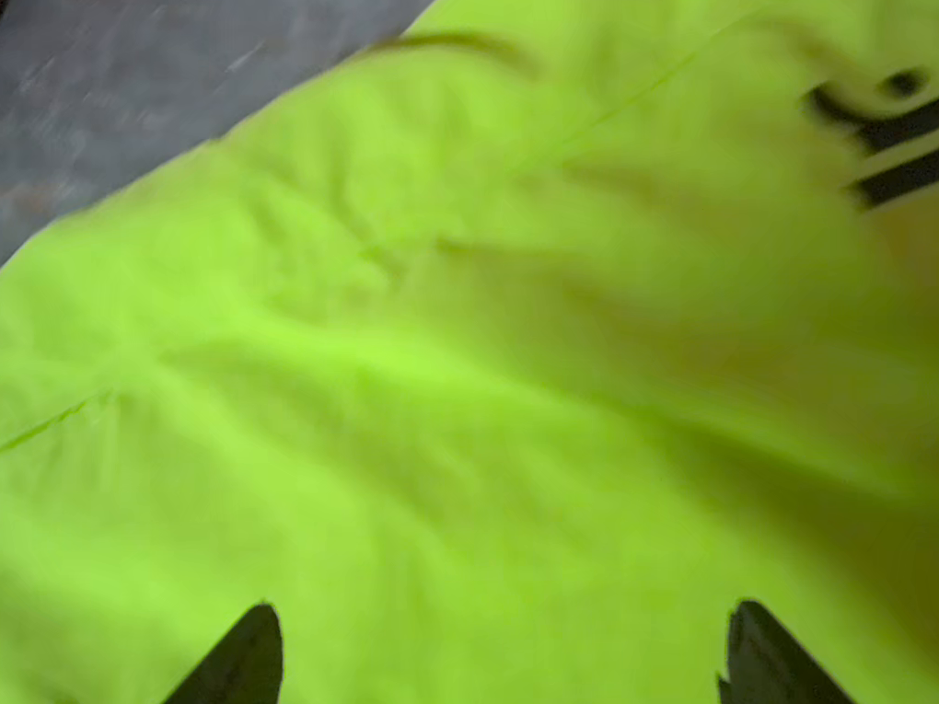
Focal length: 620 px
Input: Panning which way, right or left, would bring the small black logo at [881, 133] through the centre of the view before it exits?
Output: right
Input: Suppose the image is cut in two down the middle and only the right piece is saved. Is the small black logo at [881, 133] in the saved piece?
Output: yes
